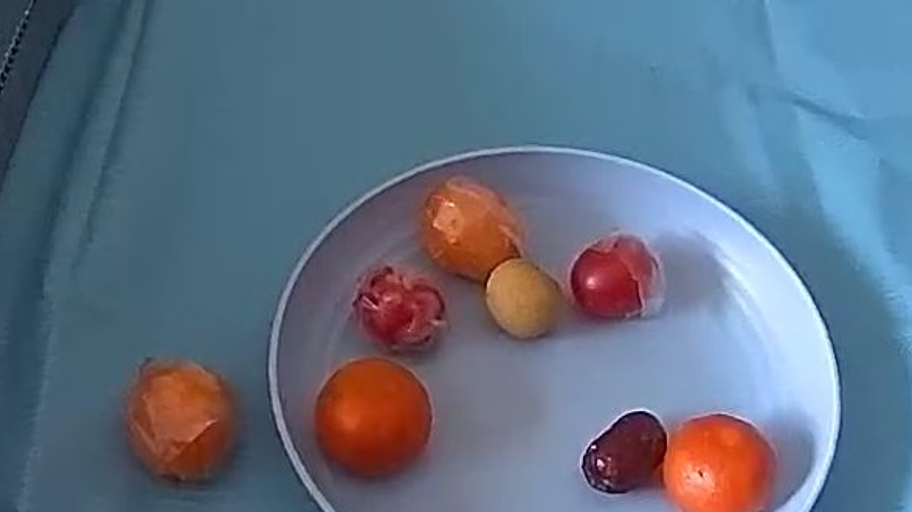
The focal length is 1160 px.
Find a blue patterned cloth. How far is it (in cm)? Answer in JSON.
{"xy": [520, 10], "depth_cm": 53.6}
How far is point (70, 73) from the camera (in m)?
0.51
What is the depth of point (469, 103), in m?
0.50
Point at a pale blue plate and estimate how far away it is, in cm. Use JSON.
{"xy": [737, 275], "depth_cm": 41.5}
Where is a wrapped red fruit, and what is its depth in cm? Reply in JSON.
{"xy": [397, 309], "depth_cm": 39.8}
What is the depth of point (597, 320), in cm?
41.7
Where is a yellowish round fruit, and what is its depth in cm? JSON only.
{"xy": [523, 295], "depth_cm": 40.5}
